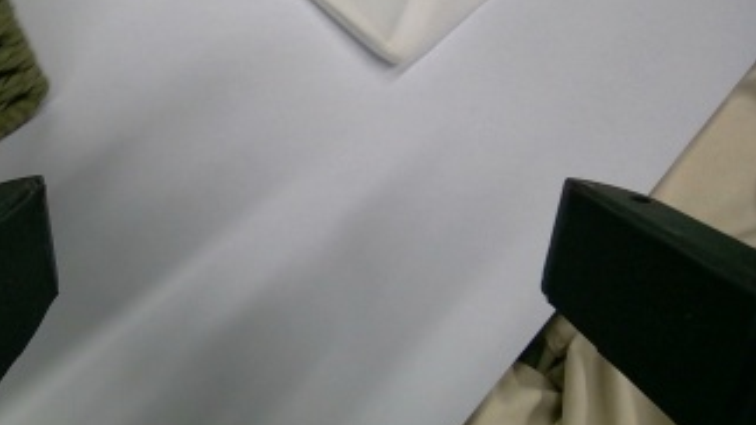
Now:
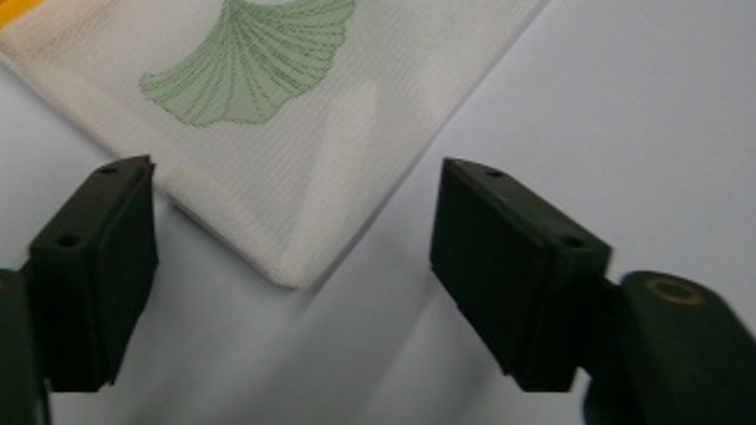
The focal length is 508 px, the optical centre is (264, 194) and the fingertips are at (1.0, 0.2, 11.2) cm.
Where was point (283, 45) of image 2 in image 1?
out of view
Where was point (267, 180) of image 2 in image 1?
[379, 5]
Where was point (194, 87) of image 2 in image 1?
out of view
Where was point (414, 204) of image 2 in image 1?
[466, 40]
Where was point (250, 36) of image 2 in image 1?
out of view
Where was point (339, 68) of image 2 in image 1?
out of view
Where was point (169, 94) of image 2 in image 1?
out of view
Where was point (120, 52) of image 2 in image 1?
out of view
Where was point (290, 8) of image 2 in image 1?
out of view
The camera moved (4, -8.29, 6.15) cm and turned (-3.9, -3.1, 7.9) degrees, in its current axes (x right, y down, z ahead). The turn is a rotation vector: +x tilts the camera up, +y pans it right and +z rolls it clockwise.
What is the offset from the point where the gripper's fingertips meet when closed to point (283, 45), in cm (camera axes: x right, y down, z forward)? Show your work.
Match in image 1: out of view, so can't triangulate
Estimated depth ≈ 12.4 cm
Right of the camera = (x − centre x) × depth / focal length = (283 − 264) × 12.4 / 508 = 0.5 cm
Down from the camera = (y − centre y) × depth / focal length = (45 − 194) × 12.4 / 508 = -3.6 cm
From the fingertips = (right, down, depth) − fingertips = (0.5, -3.6, 12.4) − (1.0, 0.2, 11.2) = (-0.5, -3.8, 1.2) cm
Would closing now pinch that exact spot? no
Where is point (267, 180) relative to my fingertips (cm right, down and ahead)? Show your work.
Match in image 1: (379, 5)
Lens distortion: small
Corrected for the turn = (379, 5) rotated by (3.9, 3.1, -7.9) degrees = (381, -55)
Disparity in y = -55 − 180 = -235 px
Pixels from centre = -55 − 194 = -249 px
Depth = (focal length × move down − pixels from centre × move ahead) / disparity = (508 × (-8.29) − (-249) × 6.15) / (-235) = (-4211.32 − (-1531.35)) / (-235) = -2679.97 / (-235) = 11.4 cm
Right of the camera = (x − centre x) × depth / focal length = (267 − 264) × 11.4 / 508 = 0.1 cm
Down from the camera = (y − centre y) × depth / focal length = (180 − 194) × 11.4 / 508 = -0.3 cm
From the fingertips = (right, down, depth) − fingertips = (0.1, -0.3, 11.4) − (1.0, 0.2, 11.2) = (-0.9, -0.5, 0.2) cm
Would closing now pinch that exact spot? yes
